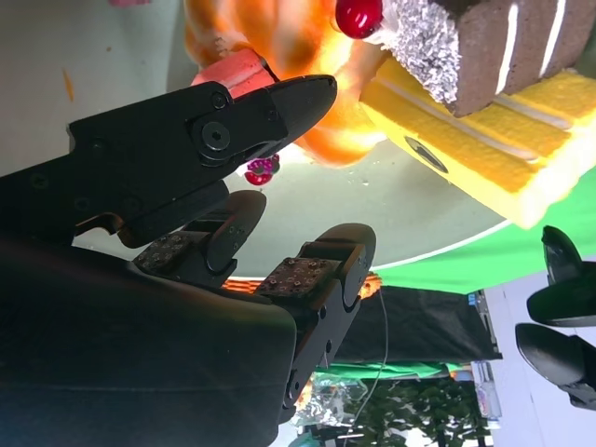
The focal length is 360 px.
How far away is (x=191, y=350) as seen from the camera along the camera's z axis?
0.057 meters

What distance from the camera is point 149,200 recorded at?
0.071 m

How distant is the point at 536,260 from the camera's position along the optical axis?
0.499 metres

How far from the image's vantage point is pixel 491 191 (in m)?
0.104

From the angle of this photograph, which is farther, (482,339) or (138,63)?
(482,339)

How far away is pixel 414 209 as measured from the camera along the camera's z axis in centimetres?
18.5

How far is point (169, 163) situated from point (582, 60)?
0.105m

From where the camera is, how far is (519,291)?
2.159m

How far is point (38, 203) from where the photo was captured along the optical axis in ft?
0.198

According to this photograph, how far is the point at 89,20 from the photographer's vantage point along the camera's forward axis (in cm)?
13.6

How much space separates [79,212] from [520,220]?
111mm

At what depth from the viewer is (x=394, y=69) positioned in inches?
5.06

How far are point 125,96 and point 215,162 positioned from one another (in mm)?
111

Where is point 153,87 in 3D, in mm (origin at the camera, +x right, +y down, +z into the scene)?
(-70, -63, 167)

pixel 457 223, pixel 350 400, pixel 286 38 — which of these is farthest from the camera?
pixel 350 400

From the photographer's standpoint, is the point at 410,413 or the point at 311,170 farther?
the point at 410,413

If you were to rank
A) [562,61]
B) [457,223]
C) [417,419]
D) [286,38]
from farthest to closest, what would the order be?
[417,419], [457,223], [286,38], [562,61]

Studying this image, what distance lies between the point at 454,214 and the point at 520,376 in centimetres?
242.5

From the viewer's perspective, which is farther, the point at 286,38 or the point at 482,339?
the point at 482,339

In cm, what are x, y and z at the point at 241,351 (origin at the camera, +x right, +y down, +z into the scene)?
(-1.1, 2.3, 6.5)

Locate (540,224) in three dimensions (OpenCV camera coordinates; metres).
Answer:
(0.261, 0.003, 0.394)

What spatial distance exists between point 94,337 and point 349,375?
895 millimetres

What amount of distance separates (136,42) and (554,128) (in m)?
0.155
